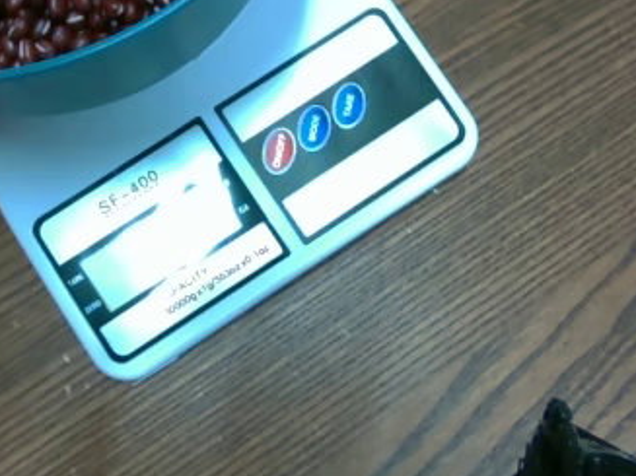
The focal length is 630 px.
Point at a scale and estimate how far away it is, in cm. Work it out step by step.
Pixel: (181, 195)
Opposite edges: (27, 255), (407, 23)
Apparent span = √((407 − 27)² + (255 − 23)²) = 445 px
True span ≈ 15.2 cm
Distance = focal length × true span ÷ apparent span = 630 × 15.2 ÷ 445 = 21.5 cm
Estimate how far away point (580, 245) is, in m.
0.219
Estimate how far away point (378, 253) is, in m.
0.223
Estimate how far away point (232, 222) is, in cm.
21.1
